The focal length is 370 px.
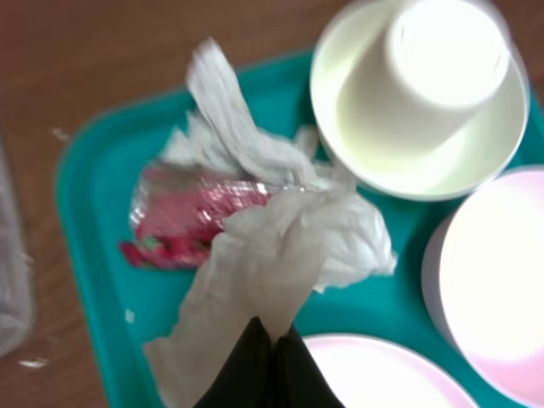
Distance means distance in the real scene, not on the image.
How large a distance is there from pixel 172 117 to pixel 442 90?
0.508ft

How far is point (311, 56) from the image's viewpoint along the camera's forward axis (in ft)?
0.78

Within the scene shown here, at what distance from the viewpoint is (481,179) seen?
189 mm

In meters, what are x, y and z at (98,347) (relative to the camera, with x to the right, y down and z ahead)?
(-0.096, 0.079, 0.202)

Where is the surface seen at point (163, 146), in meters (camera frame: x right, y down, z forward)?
(-0.069, -0.037, 0.236)

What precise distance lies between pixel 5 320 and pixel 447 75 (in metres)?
0.27

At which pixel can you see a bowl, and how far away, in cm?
[363,113], 18.4 cm

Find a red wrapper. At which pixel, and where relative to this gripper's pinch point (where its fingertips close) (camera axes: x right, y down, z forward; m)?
(192, 210), offset (-0.041, -0.031, 0.098)

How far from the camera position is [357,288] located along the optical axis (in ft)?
0.74

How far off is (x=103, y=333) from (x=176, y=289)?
0.05 metres

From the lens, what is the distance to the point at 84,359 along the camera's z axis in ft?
0.71

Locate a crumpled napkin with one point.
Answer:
(282,245)

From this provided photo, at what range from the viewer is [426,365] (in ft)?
0.66

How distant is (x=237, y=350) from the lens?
0.07 m

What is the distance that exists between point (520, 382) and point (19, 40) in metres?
0.37

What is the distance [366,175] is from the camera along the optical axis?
0.609ft

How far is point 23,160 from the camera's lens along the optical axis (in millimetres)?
235

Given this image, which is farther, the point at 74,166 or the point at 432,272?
the point at 74,166

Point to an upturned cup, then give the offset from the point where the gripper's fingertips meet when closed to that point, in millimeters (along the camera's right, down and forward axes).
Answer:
(447, 51), offset (77, -100, 64)

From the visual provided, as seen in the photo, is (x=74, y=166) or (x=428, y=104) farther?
(x=74, y=166)

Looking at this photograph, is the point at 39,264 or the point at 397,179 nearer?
the point at 397,179
